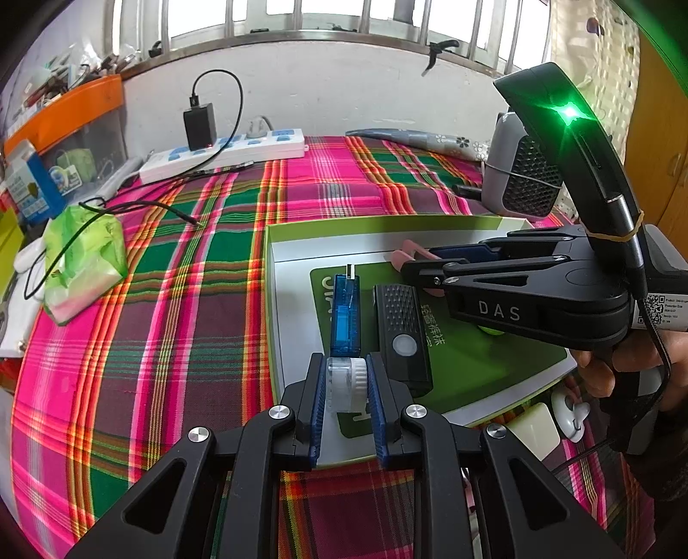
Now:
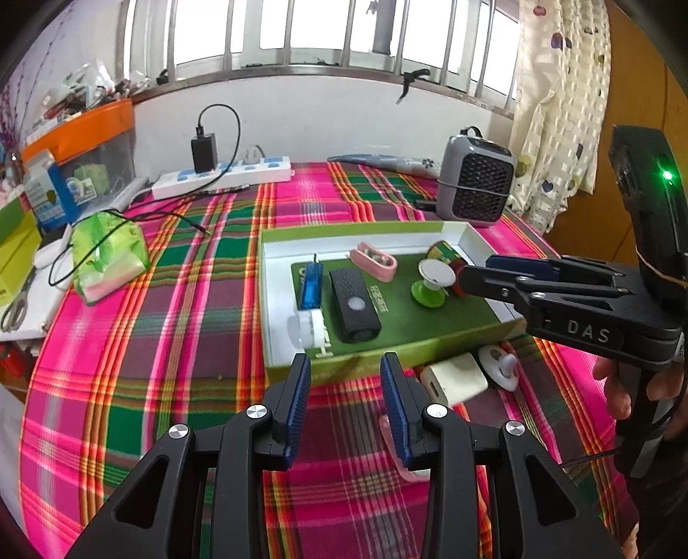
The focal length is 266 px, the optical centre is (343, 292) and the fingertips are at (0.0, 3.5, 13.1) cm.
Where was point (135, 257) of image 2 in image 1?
[106, 264]
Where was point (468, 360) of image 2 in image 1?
[543, 412]
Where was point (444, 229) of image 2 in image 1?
[501, 226]
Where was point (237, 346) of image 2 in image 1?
[238, 401]
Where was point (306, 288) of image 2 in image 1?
[337, 317]
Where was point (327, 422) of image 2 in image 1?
[370, 508]
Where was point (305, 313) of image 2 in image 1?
[340, 363]
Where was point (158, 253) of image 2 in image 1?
[138, 253]
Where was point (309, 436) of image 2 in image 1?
[344, 524]
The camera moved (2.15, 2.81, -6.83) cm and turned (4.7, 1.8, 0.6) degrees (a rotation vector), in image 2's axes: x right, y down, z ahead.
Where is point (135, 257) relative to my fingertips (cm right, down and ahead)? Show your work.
Match in image 1: (106, 264)
Lens distortion: too large to triangulate
Depth: about 21.4 cm
Right of the camera: about -21.8 cm
Down from the camera: about -3.7 cm
From the fingertips = (right, down, depth) - fingertips = (-21.8, -3.7, 21.4) - (0.0, 3.5, 13.1) = (-21.8, -7.2, 8.3) cm
Between the fingers? no
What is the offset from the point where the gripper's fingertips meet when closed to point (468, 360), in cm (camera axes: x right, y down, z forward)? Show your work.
Match in image 1: (543, 412)
Lens distortion: too large to triangulate
Depth: about 17.2 cm
Right of the camera: about 9.1 cm
Down from the camera: about 4.9 cm
From the fingertips = (right, down, depth) - fingertips = (9.1, 4.9, 17.2) - (0.0, 3.5, 13.1) = (9.1, 1.4, 4.1) cm
Between the fingers? no
